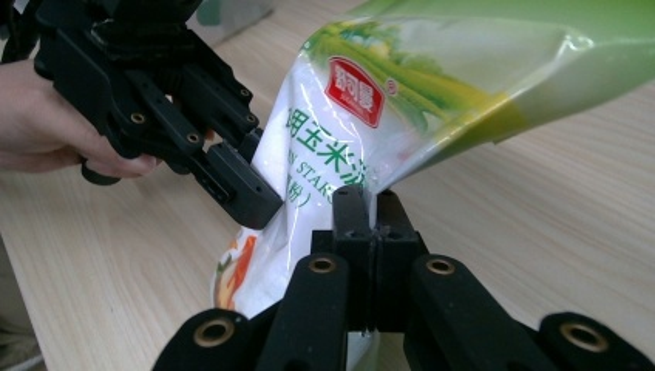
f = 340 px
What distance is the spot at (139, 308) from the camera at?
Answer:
Looks like 206 millimetres.
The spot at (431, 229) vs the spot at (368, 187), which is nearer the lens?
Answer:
That would be the spot at (368, 187).
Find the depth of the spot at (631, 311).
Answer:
About 167 millimetres.
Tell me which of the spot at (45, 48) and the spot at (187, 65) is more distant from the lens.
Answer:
The spot at (187, 65) is farther.
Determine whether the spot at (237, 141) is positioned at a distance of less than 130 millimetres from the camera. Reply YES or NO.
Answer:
NO
